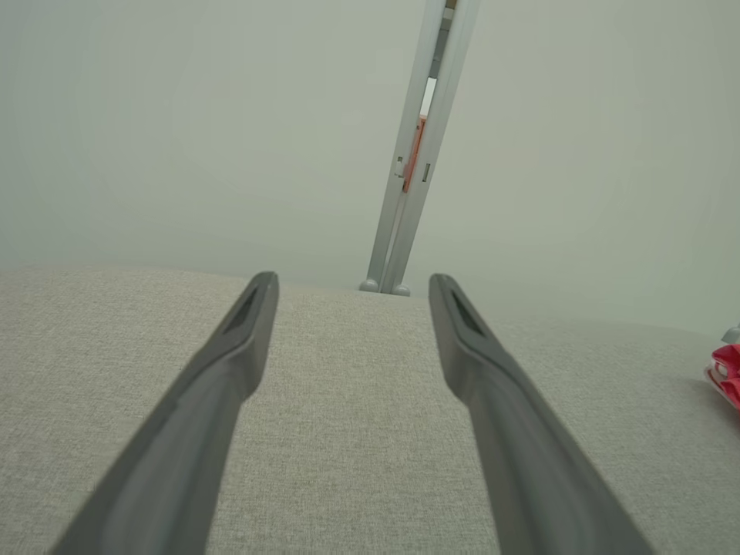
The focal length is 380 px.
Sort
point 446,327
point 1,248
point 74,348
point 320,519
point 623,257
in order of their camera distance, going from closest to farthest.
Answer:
point 446,327 → point 320,519 → point 74,348 → point 1,248 → point 623,257

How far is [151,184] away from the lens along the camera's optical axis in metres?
0.659

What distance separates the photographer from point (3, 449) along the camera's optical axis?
0.673 ft

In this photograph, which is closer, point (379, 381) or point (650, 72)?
point (379, 381)

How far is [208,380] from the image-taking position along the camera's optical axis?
0.229ft

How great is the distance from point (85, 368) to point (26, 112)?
0.590 metres

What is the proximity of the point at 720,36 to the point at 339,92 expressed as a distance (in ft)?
2.332

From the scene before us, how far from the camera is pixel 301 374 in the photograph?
317mm

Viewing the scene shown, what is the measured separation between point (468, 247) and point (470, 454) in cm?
57.4

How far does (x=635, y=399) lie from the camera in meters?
0.392

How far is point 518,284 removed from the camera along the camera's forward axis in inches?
34.15

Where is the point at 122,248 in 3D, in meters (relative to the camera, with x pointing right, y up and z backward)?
(-0.490, 0.057, -0.705)

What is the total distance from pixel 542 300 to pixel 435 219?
0.338 meters

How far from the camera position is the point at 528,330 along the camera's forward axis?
48.4 cm

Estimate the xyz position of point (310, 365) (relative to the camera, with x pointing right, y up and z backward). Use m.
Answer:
(-0.052, -0.077, -0.328)

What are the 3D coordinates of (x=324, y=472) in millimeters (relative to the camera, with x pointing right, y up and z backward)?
(-29, -127, -245)

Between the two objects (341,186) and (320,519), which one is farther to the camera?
(341,186)

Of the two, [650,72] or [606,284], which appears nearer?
[650,72]

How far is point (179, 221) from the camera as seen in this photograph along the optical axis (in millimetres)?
699

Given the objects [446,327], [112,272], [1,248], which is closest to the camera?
[446,327]

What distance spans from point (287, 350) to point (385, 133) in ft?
1.605

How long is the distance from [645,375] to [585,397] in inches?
4.87

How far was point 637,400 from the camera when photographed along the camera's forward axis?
39.0cm
